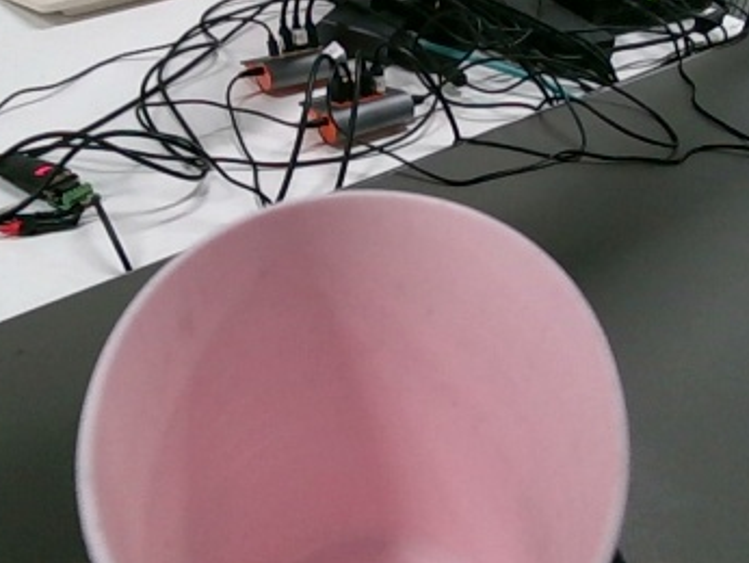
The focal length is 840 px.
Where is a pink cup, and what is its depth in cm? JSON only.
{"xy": [353, 449], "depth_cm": 18.0}
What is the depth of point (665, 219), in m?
0.73
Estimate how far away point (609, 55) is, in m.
0.98
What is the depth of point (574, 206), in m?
0.73
